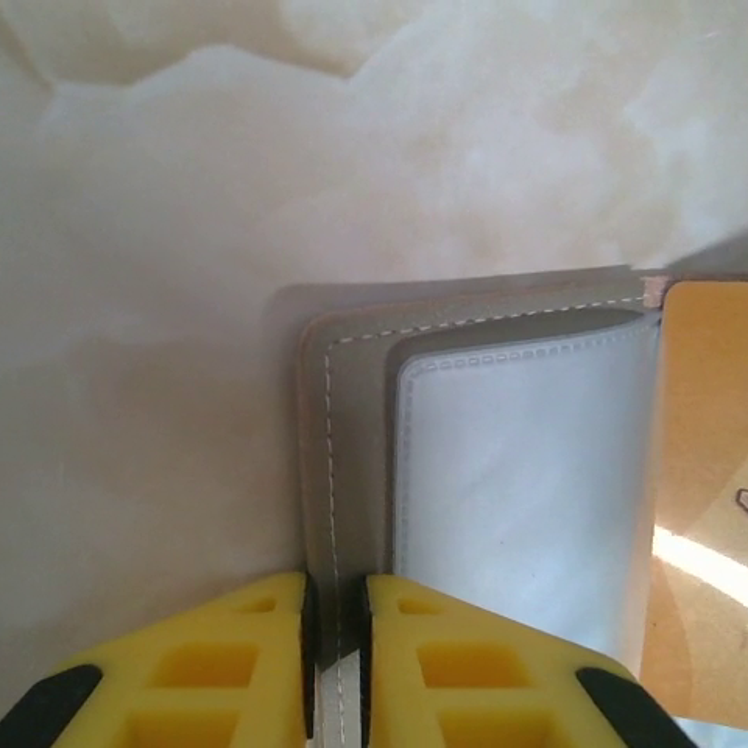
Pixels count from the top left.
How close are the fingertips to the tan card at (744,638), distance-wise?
7.7 cm
